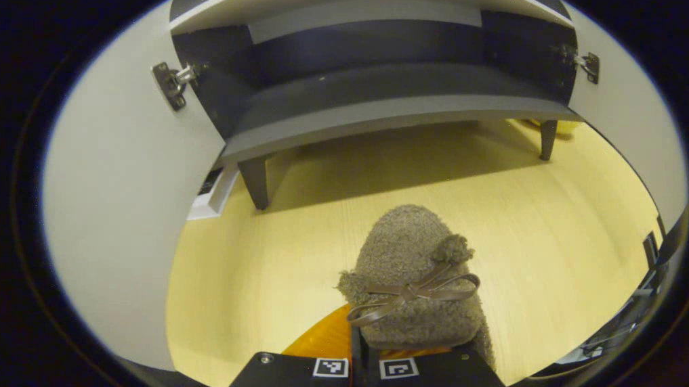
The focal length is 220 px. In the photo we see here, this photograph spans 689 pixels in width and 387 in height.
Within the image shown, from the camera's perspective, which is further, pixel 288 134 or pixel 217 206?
pixel 217 206

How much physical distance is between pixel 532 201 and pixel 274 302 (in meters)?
0.352

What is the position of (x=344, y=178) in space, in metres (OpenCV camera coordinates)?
(0.000, -0.024, 0.304)

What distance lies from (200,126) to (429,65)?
33.7cm

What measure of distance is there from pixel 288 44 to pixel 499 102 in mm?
316

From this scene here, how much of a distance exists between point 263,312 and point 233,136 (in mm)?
223

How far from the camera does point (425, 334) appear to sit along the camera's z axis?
7.6 cm

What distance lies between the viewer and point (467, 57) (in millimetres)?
278

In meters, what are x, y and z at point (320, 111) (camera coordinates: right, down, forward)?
(-0.026, -0.094, 0.203)

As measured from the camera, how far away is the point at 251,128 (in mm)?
211

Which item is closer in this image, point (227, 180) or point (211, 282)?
point (211, 282)

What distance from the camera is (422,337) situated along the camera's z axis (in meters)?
0.075

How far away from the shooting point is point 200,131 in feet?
0.492

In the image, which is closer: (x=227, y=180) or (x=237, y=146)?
(x=237, y=146)

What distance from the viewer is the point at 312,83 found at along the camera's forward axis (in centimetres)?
27.8

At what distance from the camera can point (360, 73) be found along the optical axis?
277 millimetres

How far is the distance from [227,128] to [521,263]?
0.375 m

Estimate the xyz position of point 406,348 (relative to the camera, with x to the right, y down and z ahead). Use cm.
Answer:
(2.8, 8.3, 7.4)

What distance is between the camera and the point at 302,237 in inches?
10.01

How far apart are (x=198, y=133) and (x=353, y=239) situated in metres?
0.201

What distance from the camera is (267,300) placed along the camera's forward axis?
20.5 cm
